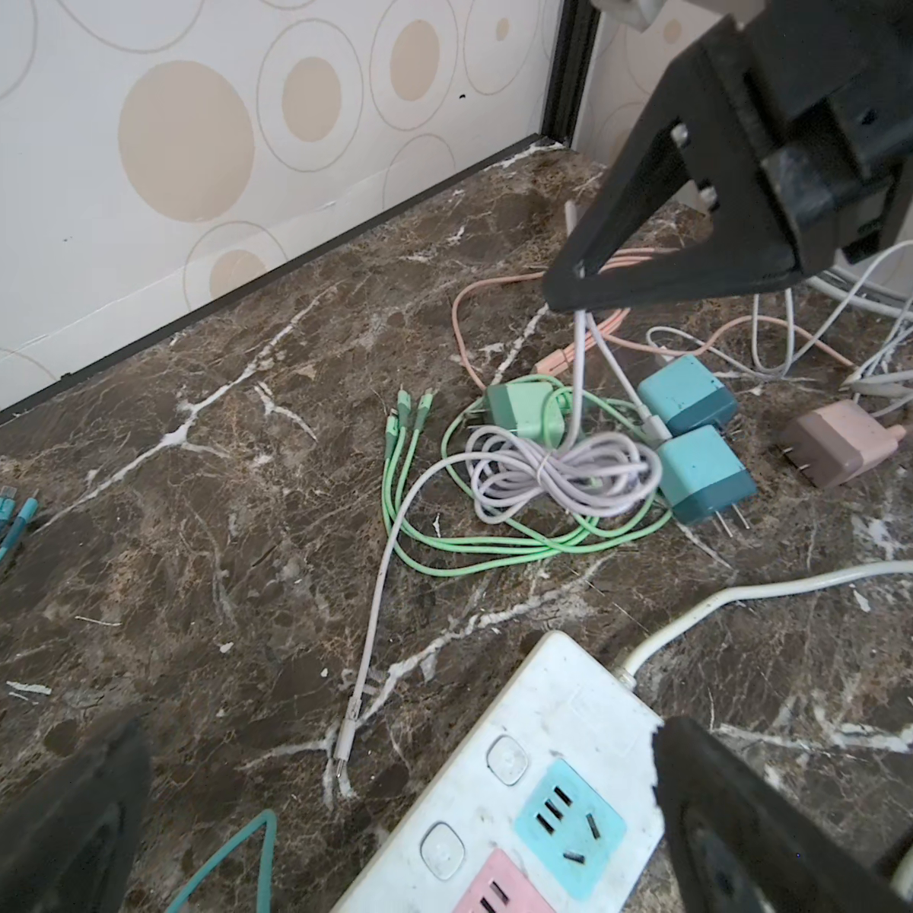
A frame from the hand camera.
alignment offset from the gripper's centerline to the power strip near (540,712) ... 0.06 meters to the right, then 0.11 meters down.
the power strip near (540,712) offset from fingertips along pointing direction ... 0.10 meters.
